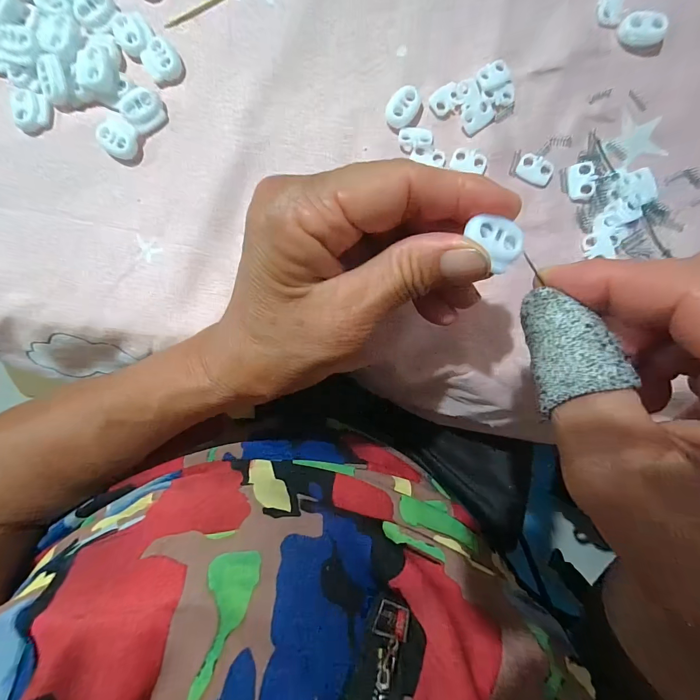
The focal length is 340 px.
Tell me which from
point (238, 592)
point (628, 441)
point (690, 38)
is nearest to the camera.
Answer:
point (628, 441)

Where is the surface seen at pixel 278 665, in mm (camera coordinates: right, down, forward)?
(-23, 101, 110)

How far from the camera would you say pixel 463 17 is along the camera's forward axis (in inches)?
7.37

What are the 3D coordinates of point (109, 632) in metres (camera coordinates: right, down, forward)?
(-0.074, 0.086, 0.105)

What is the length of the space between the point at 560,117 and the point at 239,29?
0.18 m

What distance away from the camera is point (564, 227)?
188mm

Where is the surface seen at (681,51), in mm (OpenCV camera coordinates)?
(177, -159, 183)

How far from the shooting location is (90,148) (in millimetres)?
192

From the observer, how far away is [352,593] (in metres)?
0.14

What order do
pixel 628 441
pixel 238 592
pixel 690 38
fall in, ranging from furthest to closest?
pixel 690 38
pixel 238 592
pixel 628 441

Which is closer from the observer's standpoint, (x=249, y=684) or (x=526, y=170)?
(x=249, y=684)

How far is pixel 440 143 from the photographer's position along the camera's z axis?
0.19 meters

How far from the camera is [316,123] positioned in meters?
0.19

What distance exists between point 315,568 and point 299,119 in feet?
0.72

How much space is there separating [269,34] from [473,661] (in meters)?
0.32

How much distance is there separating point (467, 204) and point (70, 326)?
0.22 metres

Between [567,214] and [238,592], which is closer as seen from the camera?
[238,592]

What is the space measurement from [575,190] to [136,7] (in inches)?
10.21

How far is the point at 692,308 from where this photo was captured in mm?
84

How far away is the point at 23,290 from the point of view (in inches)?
7.78

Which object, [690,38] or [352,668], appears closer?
[352,668]

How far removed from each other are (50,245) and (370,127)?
0.633 feet

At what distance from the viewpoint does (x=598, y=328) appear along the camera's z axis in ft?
0.34
